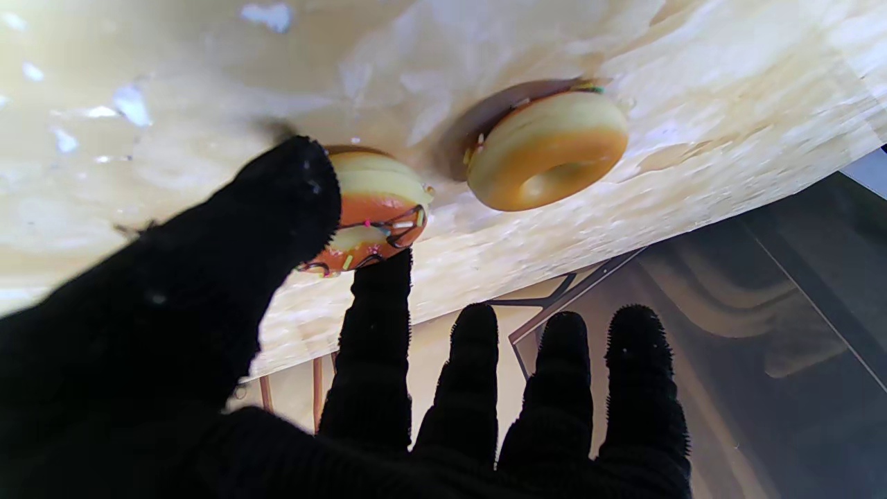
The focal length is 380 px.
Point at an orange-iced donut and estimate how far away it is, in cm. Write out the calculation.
Pixel: (552, 147)
Edge pixels: (468, 184), (624, 117)
Size in pixels = sqrt((624 - 468)^2 + (184 - 117)^2) = 170 px
True size: about 4.9 cm
Distance from the camera = focal length * true size / size in pixels = 380 * 4.9 / 170 = 11.0 cm
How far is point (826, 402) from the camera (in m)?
0.358
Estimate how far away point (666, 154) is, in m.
0.186
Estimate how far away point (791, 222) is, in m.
0.439
